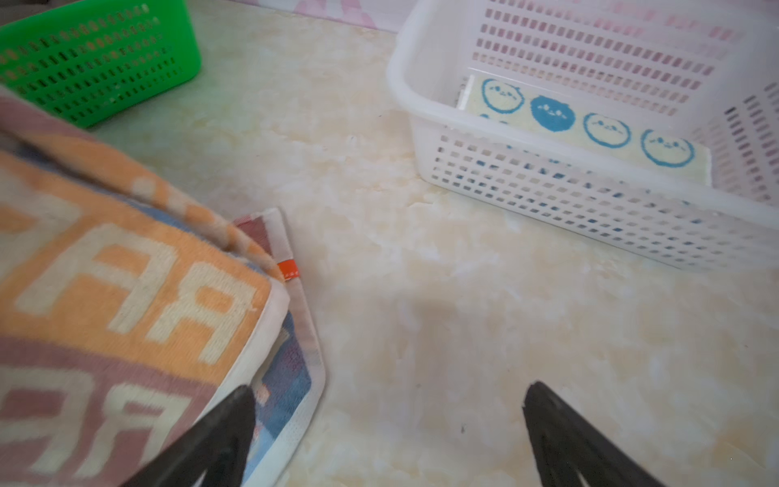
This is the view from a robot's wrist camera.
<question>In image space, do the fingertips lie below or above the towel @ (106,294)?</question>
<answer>The fingertips appear below the towel @ (106,294) in the camera image.</answer>
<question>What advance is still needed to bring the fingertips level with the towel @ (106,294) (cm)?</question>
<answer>Looks like 3.8 cm.</answer>
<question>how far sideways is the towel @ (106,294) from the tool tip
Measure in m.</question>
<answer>Something like 0.124 m to the left.</answer>
